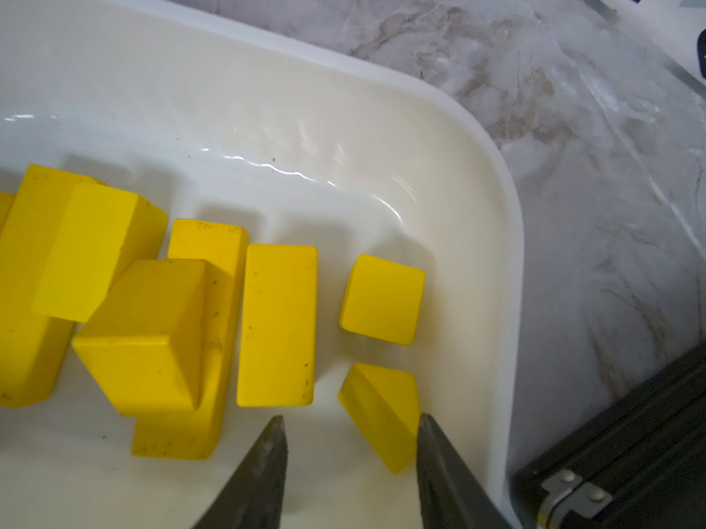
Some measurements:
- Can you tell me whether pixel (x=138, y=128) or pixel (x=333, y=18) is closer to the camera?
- I'd say pixel (x=138, y=128).
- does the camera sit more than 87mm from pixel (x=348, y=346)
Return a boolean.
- True
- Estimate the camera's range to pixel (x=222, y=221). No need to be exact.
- Somewhere near 143mm.
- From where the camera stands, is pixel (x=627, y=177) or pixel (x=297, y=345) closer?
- It's pixel (x=297, y=345).
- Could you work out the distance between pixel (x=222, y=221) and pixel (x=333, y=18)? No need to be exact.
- I get 126mm.
